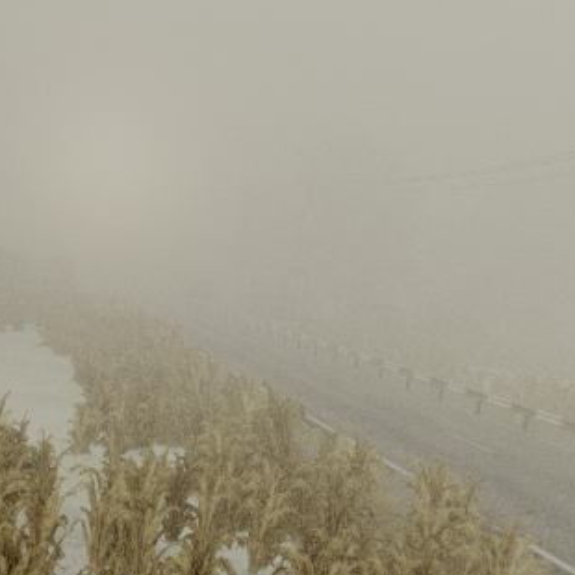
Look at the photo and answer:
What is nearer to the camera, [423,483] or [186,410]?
[423,483]

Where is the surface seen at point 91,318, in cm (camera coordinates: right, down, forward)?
(-1022, 161, 2964)

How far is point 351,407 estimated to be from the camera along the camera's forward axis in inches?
784

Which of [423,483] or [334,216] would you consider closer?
[423,483]

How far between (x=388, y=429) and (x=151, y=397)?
7313 millimetres

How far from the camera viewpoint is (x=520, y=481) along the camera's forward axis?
14.5 meters

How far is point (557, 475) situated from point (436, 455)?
2.71 metres

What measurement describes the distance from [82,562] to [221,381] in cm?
1375

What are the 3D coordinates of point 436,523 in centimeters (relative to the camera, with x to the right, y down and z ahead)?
(209, 345, 885)

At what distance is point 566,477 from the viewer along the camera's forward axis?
50.8 ft

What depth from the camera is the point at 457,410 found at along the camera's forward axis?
22.5m

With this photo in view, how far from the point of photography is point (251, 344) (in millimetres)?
32558

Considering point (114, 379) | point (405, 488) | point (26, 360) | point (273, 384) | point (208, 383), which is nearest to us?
point (405, 488)

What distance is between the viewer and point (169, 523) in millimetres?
9117

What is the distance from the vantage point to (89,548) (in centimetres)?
785

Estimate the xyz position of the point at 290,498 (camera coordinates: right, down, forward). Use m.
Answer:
(0.02, 3.33, 9.23)

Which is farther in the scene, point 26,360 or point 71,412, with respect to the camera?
point 26,360

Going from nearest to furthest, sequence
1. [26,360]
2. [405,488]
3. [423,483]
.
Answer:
[423,483] < [405,488] < [26,360]

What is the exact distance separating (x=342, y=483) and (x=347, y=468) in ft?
0.80
